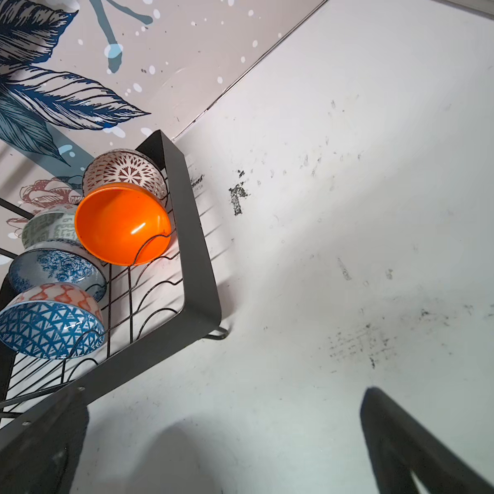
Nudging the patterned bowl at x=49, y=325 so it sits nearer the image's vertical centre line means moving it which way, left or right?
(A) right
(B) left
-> (A) right
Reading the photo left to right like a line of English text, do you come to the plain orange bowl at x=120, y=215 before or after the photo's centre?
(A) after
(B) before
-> (B) before
